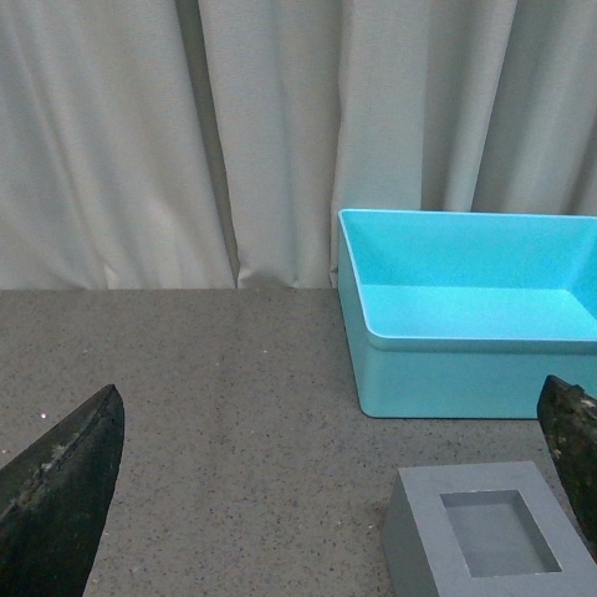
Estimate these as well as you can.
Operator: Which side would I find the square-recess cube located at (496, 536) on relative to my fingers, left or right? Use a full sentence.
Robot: To grasp the square-recess cube located at (496, 536), the jaws have to slide right.
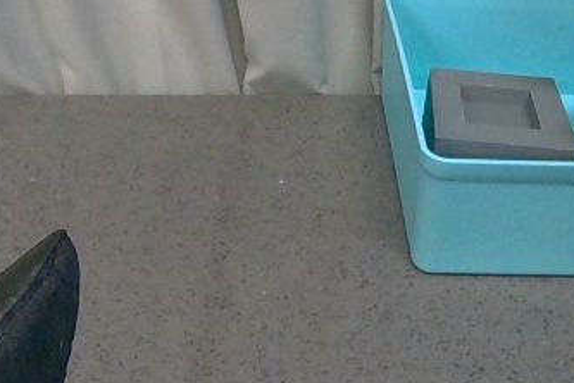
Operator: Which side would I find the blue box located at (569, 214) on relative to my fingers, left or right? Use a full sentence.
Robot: To grasp the blue box located at (569, 214), the jaws have to slide right.
